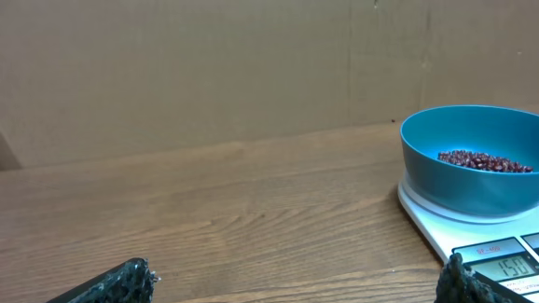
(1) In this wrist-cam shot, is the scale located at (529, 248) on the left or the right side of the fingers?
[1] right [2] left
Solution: 1
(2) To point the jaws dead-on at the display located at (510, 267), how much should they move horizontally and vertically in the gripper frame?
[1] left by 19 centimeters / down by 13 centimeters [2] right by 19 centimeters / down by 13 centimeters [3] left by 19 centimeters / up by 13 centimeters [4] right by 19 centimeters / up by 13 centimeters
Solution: 2
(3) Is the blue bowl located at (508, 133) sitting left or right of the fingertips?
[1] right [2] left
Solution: 1
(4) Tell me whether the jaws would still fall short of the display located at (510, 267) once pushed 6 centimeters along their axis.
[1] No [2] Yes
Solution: 2
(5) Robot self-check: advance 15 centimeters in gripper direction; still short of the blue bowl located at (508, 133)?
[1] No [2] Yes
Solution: 2
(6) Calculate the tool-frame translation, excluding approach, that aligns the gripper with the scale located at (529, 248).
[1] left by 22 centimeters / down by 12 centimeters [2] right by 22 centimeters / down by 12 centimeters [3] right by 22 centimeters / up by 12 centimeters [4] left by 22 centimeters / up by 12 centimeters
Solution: 2
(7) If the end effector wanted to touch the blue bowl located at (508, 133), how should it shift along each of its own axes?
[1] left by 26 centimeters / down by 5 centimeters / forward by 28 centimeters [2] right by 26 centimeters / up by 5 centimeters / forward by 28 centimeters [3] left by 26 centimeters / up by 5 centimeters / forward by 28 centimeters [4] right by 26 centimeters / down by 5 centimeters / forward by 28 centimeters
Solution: 4
